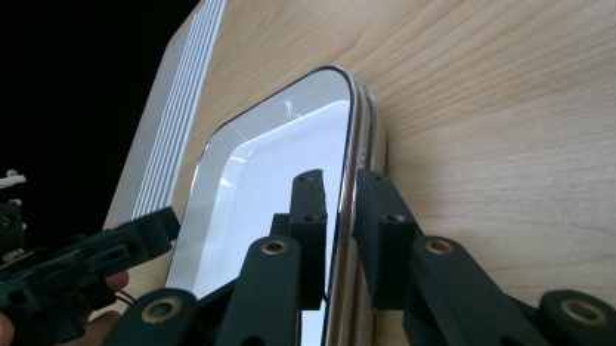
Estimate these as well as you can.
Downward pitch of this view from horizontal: 37 deg
